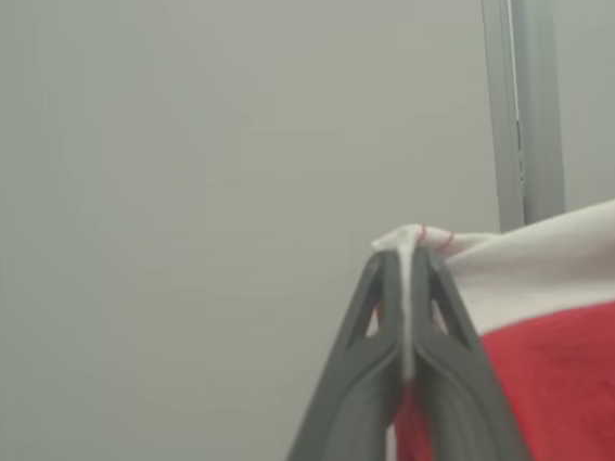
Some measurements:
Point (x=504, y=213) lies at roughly 46.2 centimeters from the camera.
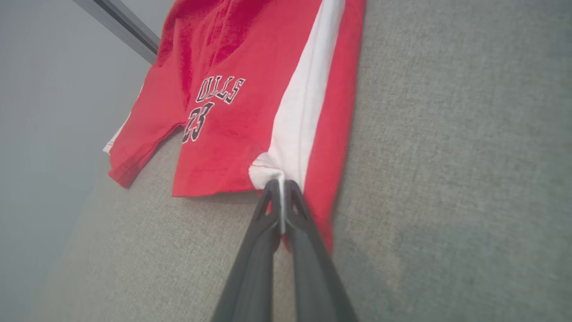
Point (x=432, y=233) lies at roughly 9.4 centimeters from the camera.
